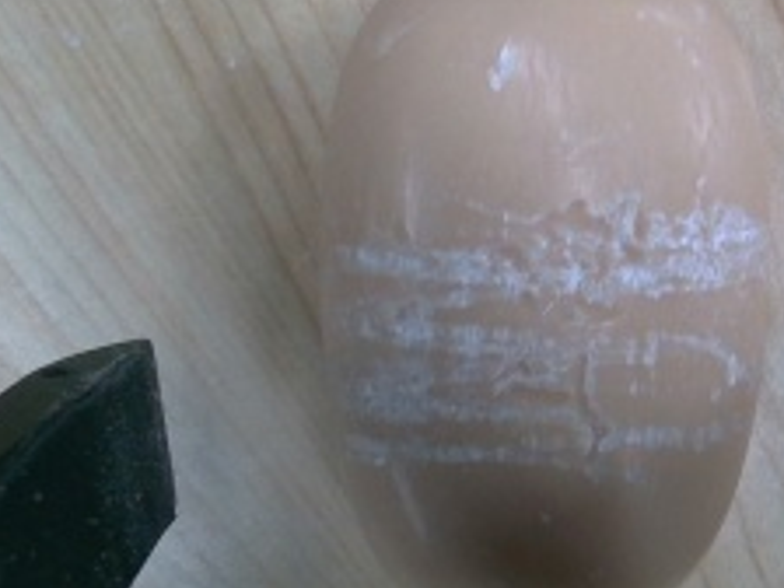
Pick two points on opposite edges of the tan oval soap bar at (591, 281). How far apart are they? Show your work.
True size: about 4.6 cm
Edge pixels: (323, 281), (764, 281)
Apparent size = 764 - 323 = 441 px
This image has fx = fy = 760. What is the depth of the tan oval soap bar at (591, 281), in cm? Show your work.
Distance from the camera = focal length * true size / apparent size = 760 * 4.6 / 441 = 7.9 cm
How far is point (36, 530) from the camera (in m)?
0.063
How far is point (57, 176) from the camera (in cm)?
10.6
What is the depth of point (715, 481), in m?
0.084
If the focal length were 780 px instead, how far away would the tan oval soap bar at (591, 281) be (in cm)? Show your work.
Distance from the camera = focal length * true size / apparent size = 780 * 4.6 / 441 = 8.1 cm
